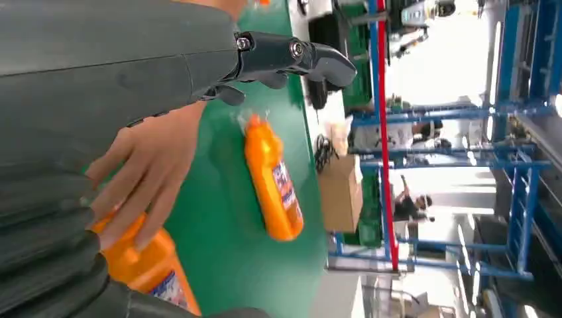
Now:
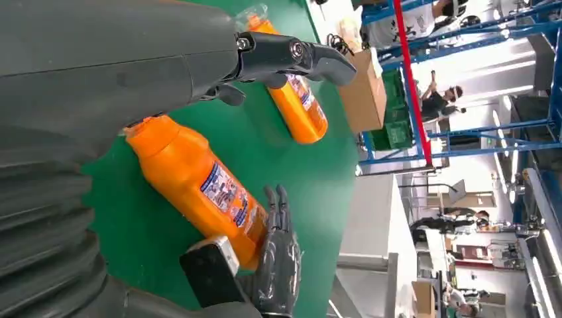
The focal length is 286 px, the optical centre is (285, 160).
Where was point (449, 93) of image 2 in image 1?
[419, 200]
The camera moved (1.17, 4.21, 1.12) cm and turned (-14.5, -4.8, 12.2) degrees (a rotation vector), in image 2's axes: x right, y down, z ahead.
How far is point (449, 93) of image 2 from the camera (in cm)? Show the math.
Match in image 1: (419, 200)
Lens distortion: small
With the camera's turn undone = (419, 200) rotated by (14.5, 4.8, -12.2) degrees = (449, 94)
Parallax in y = 94 - 93 = 1 px, too small to triangulate
Depth ~ 321.8 cm
